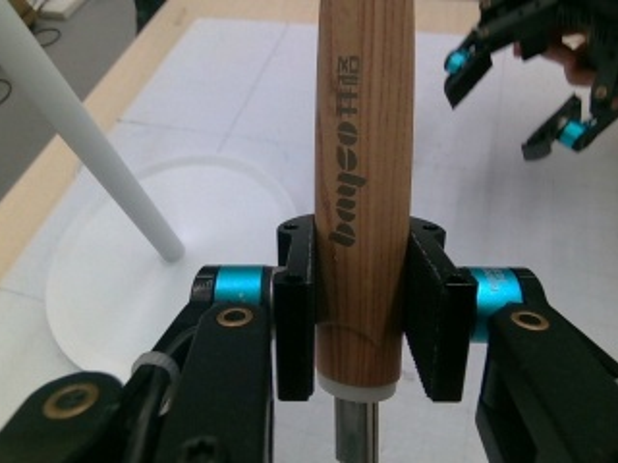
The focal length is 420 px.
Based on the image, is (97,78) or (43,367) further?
(97,78)

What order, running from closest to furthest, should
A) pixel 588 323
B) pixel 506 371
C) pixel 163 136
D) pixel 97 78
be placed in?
pixel 506 371, pixel 588 323, pixel 163 136, pixel 97 78

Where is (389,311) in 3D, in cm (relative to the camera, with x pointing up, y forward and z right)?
(-1.6, 8.5, 1.6)

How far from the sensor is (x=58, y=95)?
0.200 metres

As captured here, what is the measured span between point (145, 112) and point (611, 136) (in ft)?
1.490

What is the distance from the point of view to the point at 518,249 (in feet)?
1.034

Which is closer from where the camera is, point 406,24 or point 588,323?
point 406,24

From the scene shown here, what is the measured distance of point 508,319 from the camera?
0.067m

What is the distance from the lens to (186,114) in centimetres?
44.3

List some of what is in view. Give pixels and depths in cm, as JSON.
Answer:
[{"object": "handle", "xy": [362, 174], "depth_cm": 8.1}, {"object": "pole", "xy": [62, 124], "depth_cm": 21.1}]

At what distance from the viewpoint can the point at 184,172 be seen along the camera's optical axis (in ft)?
1.264

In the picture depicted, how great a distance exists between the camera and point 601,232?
31.4cm

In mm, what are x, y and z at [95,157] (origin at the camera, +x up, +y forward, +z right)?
(41, 232, -117)

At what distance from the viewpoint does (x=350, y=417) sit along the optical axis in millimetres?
90

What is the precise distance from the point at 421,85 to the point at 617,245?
0.755 ft

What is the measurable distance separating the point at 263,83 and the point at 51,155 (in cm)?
23.7

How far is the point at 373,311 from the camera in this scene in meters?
0.083

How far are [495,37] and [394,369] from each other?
255 millimetres
